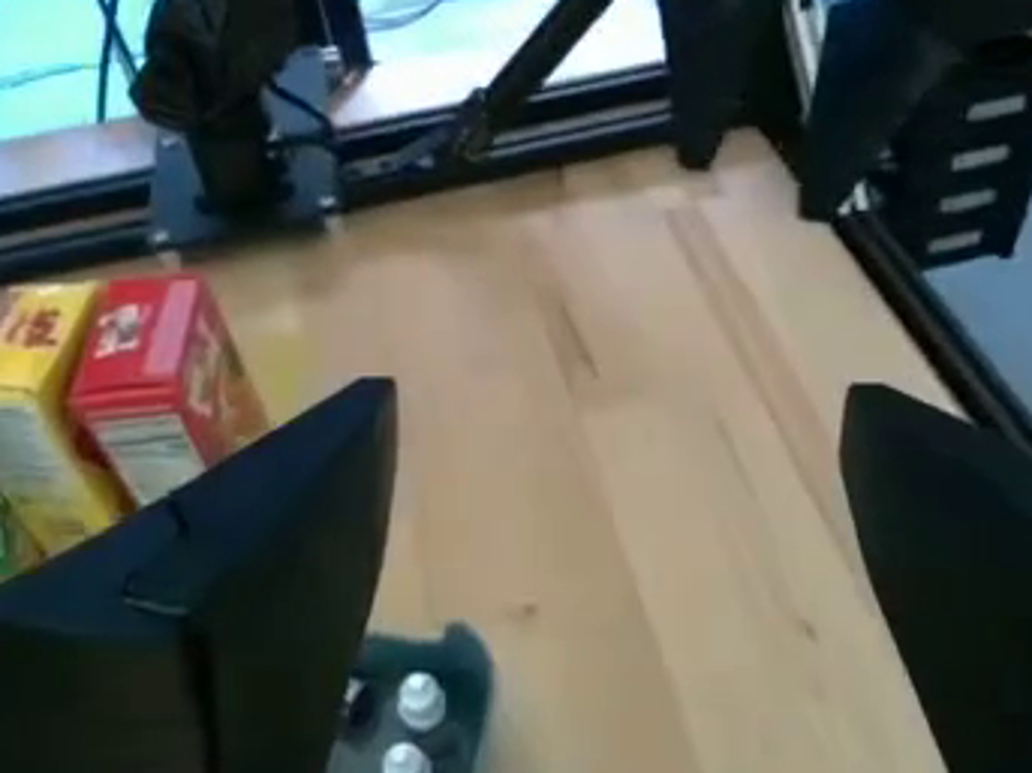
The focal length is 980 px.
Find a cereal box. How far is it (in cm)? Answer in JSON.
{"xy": [166, 407], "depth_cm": 39.3}
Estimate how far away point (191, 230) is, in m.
0.615
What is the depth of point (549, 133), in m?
0.675
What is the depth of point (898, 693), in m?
0.396
